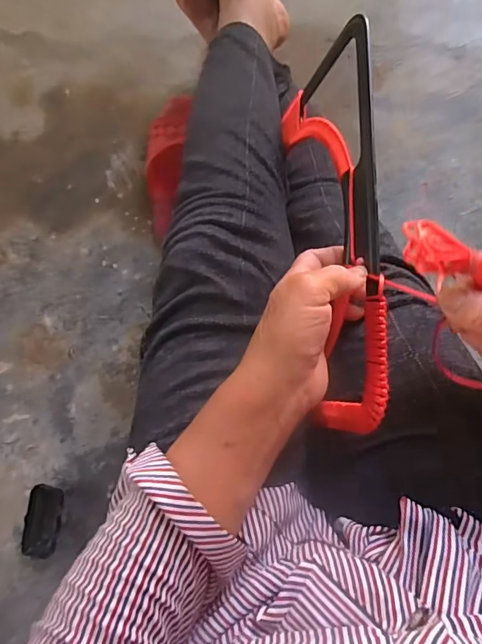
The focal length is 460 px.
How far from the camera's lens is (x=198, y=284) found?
15.29 inches

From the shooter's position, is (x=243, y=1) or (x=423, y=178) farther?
(x=423, y=178)

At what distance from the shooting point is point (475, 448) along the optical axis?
0.33 meters

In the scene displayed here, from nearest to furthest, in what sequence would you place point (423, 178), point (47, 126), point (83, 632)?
point (83, 632)
point (423, 178)
point (47, 126)

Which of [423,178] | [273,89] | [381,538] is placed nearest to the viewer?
[381,538]

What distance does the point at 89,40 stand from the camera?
0.81 metres

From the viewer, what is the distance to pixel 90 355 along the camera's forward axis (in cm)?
74.6

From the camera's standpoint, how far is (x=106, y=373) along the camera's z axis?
0.75 m

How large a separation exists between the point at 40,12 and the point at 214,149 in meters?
0.62

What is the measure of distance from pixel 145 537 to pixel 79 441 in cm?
51.7

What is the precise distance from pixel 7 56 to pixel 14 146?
0.17 metres

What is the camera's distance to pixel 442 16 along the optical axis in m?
0.72

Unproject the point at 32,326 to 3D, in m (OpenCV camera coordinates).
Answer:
(-0.342, 0.007, 0.757)

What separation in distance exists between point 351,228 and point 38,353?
588mm

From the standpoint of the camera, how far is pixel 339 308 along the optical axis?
0.38 metres

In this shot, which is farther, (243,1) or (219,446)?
(243,1)

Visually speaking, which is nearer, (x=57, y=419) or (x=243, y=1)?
(x=243, y=1)

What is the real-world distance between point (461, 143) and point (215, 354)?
0.56m

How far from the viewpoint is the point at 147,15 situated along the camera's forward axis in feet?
2.68

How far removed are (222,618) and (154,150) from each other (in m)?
0.63

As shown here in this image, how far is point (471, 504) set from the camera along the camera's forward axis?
0.31 metres

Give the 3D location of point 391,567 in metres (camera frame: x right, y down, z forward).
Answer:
(0.092, 0.149, 0.280)

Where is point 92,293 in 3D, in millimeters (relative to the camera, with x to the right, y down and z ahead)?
(-245, -47, 762)
